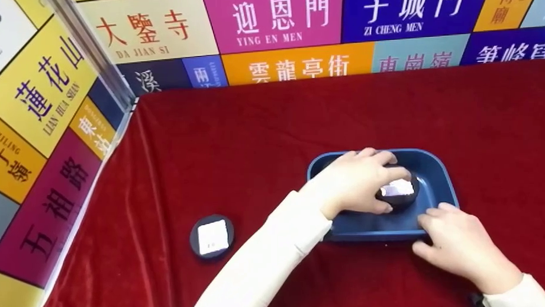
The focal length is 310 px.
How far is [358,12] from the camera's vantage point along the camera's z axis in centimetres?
70.4

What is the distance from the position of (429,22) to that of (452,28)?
62mm

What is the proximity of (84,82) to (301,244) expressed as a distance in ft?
2.233

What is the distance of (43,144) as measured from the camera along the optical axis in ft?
2.129

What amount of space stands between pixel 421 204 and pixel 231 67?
570 millimetres

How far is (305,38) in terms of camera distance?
760 millimetres

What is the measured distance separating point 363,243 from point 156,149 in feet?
1.657

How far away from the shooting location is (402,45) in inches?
30.34

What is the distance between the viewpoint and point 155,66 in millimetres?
843

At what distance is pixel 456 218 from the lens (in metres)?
0.457

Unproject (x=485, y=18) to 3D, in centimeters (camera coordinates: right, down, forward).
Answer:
(49.5, -31.2, 70.2)

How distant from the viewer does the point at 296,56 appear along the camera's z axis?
80.3cm

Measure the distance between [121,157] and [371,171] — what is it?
58.6 centimetres

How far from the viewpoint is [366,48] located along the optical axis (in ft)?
2.557

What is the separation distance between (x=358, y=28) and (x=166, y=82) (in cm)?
53.4

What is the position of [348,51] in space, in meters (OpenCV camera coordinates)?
(0.197, -0.262, 0.790)

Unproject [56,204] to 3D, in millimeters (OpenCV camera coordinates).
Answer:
(-449, 105, 669)

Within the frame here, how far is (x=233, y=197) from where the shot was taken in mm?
636
